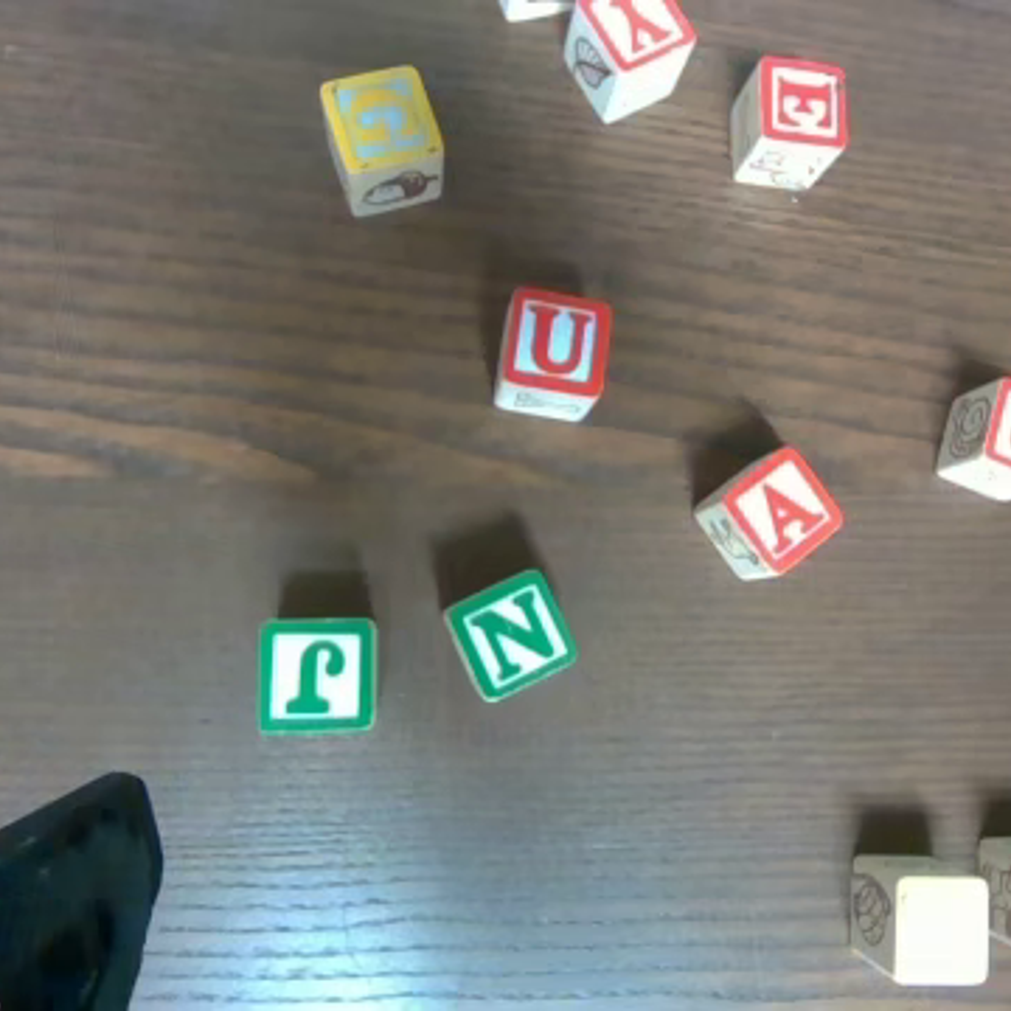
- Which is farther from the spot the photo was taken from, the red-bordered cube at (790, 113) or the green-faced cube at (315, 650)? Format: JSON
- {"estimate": "red-bordered cube"}
